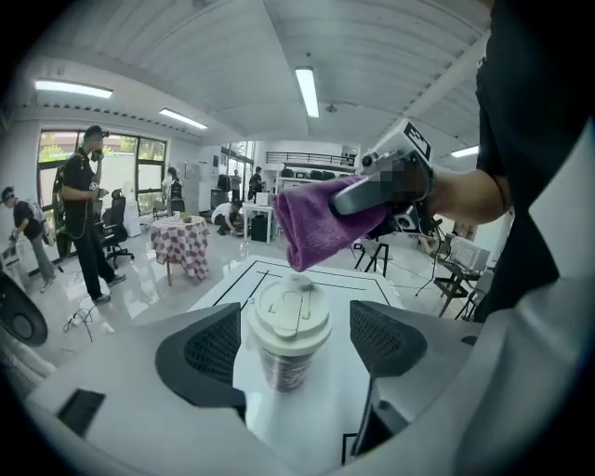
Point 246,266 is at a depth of 54.5 centimetres.
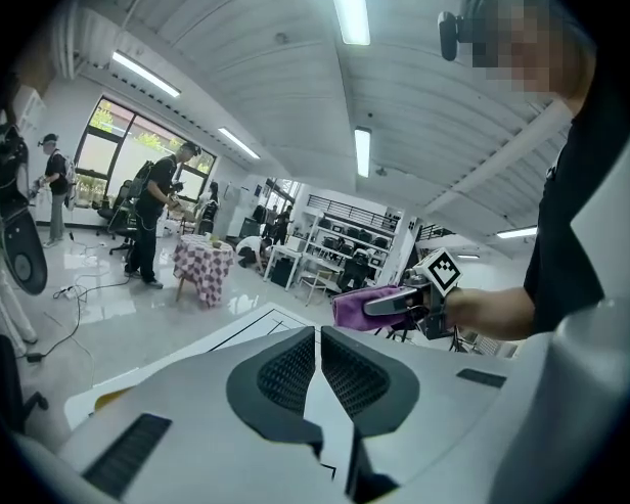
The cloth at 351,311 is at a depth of 27.2 centimetres.
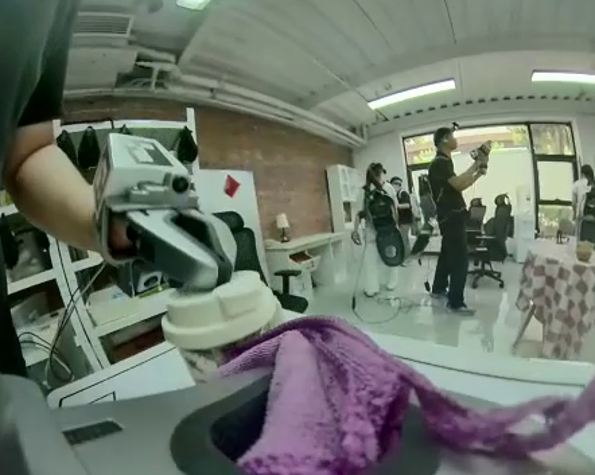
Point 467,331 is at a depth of 129.8 centimetres.
